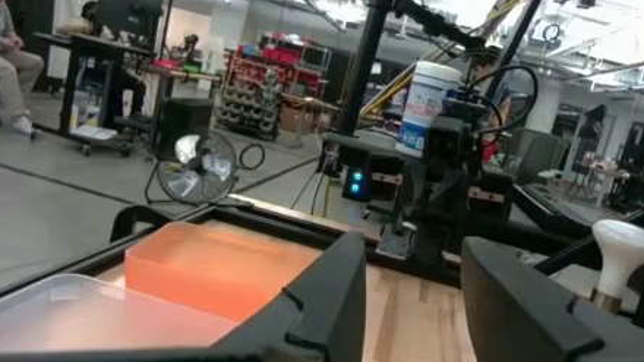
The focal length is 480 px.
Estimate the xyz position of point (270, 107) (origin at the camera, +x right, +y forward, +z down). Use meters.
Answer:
(-0.496, 4.783, -0.729)

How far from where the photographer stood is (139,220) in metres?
0.603

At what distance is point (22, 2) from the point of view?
172.55 inches

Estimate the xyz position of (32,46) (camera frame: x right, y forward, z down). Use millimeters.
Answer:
(-2365, 4160, -1116)

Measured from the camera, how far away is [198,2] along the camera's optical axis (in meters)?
5.014

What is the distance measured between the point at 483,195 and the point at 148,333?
58.1cm

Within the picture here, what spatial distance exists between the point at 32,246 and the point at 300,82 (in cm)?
330.2

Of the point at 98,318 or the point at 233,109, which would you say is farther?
the point at 233,109

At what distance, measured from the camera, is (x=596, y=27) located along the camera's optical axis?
431.1 centimetres

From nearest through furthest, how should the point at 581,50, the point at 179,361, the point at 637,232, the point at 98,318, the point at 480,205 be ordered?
1. the point at 179,361
2. the point at 98,318
3. the point at 637,232
4. the point at 480,205
5. the point at 581,50

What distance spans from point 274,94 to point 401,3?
371.2 cm

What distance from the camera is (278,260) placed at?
0.537m

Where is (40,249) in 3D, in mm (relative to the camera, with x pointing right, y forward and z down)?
(-1142, 2076, 280)

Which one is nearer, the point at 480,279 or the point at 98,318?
the point at 480,279

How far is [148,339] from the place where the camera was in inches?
15.61

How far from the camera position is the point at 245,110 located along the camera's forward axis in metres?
4.764

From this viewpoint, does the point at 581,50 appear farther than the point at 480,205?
Yes

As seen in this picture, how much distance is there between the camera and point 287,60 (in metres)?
4.914

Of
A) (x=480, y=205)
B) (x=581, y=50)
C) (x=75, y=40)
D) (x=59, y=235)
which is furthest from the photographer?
(x=581, y=50)

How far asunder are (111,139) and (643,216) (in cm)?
356.3

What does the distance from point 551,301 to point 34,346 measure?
1.278 feet

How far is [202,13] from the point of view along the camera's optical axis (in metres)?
5.023

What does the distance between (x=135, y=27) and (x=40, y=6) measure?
1.240 m
